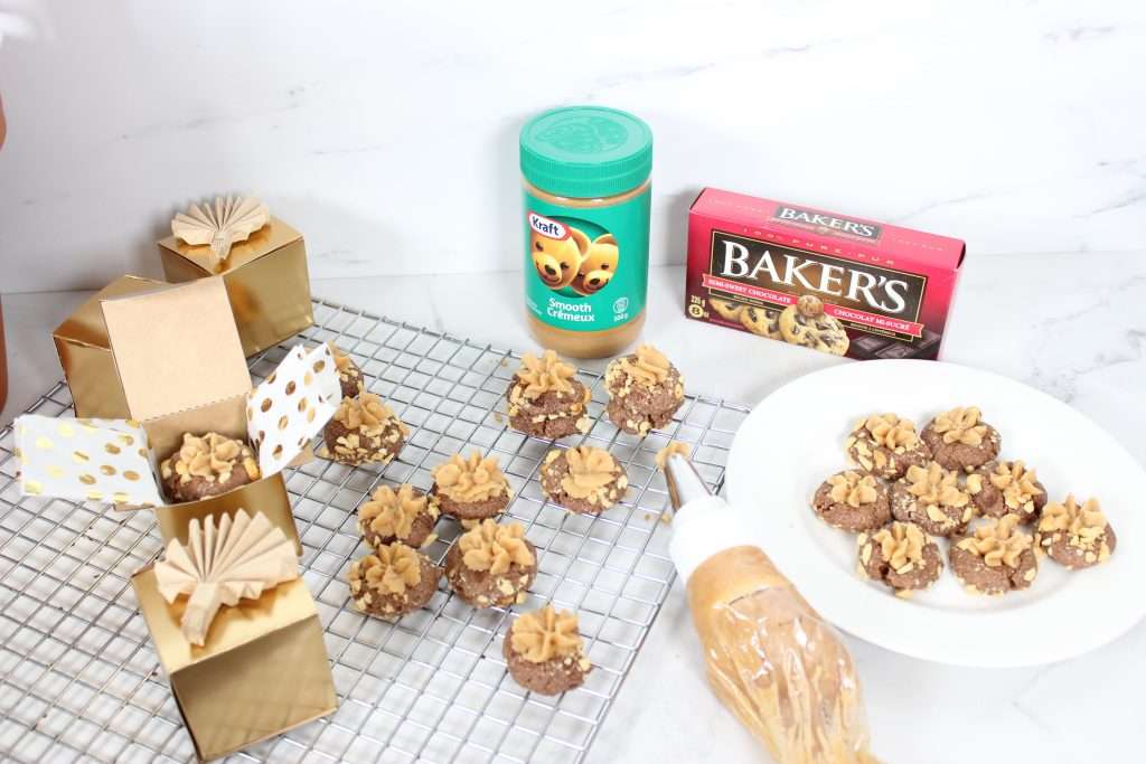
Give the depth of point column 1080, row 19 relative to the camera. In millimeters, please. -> 1102 mm
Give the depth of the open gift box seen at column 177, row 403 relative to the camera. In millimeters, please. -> 972 mm
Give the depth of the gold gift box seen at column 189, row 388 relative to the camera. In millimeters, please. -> 975 mm
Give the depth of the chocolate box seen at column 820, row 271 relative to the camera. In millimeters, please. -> 1109 mm
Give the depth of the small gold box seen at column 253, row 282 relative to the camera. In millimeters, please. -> 1098 mm
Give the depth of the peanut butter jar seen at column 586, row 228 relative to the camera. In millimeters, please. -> 1070 mm
